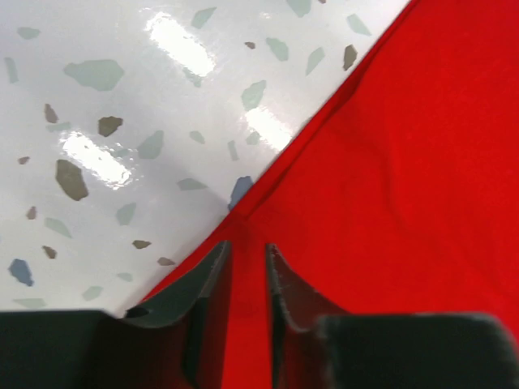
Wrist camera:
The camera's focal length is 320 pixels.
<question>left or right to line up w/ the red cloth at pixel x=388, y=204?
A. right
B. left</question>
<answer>A</answer>
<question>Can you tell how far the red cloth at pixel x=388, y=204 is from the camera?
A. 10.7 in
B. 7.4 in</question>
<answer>B</answer>
